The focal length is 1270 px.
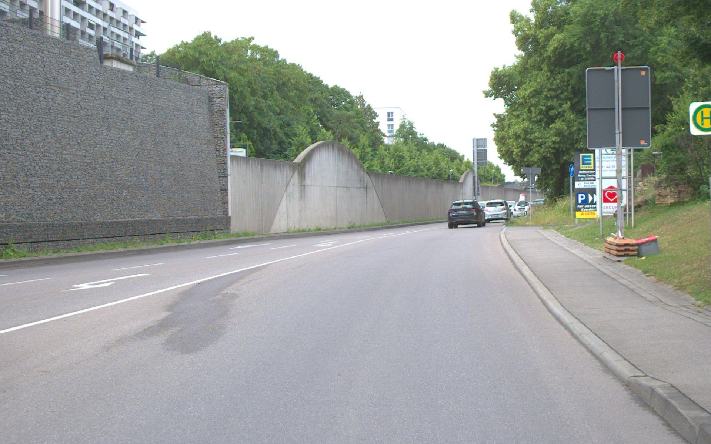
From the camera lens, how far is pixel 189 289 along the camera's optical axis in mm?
20607

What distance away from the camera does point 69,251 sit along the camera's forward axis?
34.4 m

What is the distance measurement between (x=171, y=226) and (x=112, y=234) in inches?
187

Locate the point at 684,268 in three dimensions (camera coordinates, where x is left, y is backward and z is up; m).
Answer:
(-5.47, -20.98, -0.84)

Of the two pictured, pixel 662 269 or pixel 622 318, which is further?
pixel 662 269

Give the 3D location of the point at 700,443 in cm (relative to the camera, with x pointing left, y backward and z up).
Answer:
(-213, -780, -138)

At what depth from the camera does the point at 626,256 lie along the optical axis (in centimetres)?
2450

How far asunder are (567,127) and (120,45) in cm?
3072

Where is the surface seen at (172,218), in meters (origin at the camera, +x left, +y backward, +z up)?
(6.07, -42.64, -0.04)

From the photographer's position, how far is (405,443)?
784 centimetres

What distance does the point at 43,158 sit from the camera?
112ft

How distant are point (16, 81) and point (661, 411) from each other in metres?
27.4

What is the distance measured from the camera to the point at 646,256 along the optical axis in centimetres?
2439

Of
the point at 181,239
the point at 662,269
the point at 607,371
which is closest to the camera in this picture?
the point at 607,371

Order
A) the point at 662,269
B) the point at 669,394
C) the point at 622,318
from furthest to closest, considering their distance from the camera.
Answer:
the point at 662,269 > the point at 622,318 > the point at 669,394

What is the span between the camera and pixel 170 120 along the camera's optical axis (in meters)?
44.1

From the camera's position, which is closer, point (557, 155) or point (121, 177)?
point (121, 177)

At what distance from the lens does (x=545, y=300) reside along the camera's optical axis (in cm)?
1781

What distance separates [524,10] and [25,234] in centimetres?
4454

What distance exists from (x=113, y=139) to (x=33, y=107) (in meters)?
5.12

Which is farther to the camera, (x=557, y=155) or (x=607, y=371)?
(x=557, y=155)

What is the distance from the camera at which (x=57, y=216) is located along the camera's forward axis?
34691 millimetres

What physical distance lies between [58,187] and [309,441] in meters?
28.3
